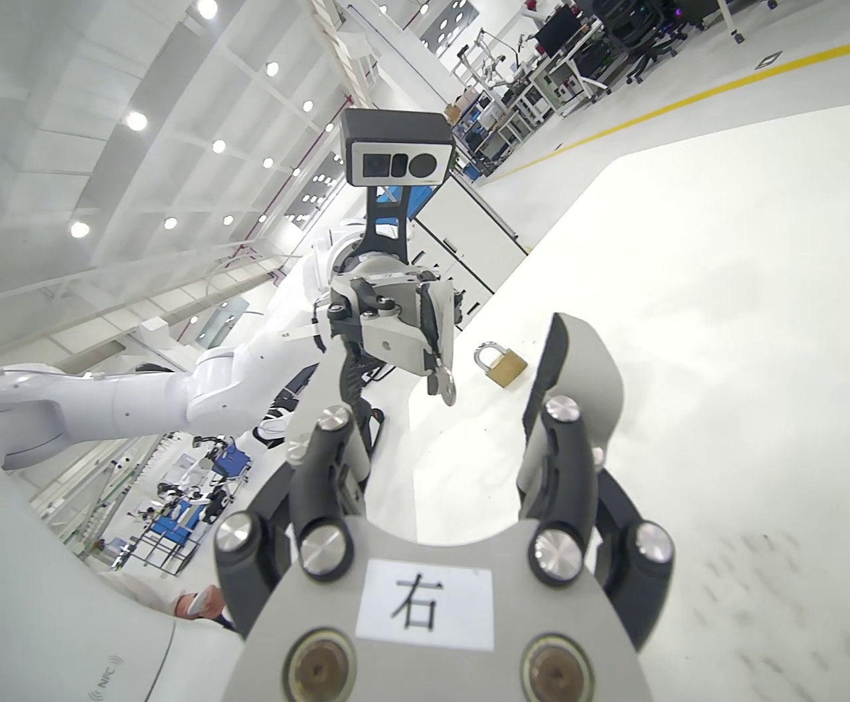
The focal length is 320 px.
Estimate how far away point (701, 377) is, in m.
0.211
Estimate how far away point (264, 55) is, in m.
3.610
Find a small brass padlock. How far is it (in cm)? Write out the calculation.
Location: (509, 366)
Endpoints: (486, 375), (509, 349)
Size in the image = √((509 − 486)² + (375 − 349)²) = 35 px
True size ≈ 4.2 cm
Distance = focal length × true size / size in the image = 320 × 4.2 / 35 = 38.4 cm
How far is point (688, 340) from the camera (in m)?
0.236
